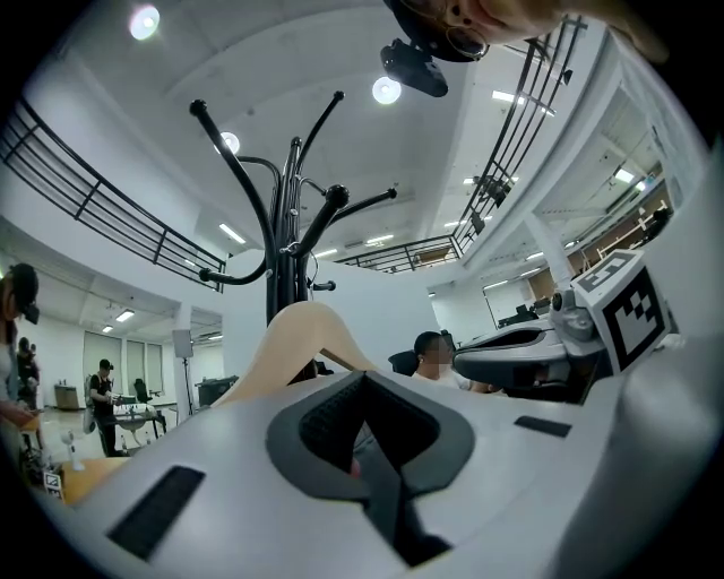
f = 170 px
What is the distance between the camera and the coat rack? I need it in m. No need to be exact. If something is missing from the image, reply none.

0.2 metres.

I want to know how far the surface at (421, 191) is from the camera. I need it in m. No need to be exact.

4.6 metres.

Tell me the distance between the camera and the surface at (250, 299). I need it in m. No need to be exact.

2.8 metres.

